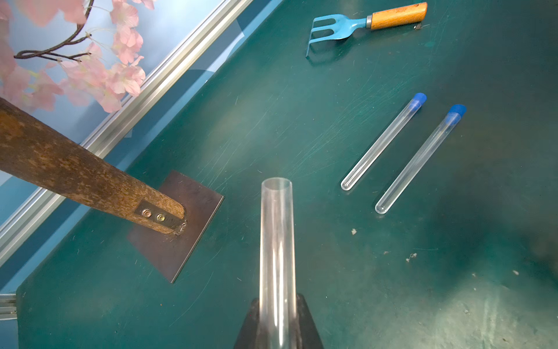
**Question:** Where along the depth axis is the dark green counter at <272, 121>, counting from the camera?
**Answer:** 337 millimetres

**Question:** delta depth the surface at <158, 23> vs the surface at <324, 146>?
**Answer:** 74 millimetres

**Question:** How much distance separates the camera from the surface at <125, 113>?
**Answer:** 342 millimetres

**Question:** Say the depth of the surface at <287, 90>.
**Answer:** 353 millimetres

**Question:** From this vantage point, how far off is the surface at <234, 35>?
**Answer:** 454 millimetres

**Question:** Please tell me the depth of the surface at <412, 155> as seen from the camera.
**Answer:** 243 millimetres

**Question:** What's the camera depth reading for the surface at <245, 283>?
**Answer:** 247 millimetres

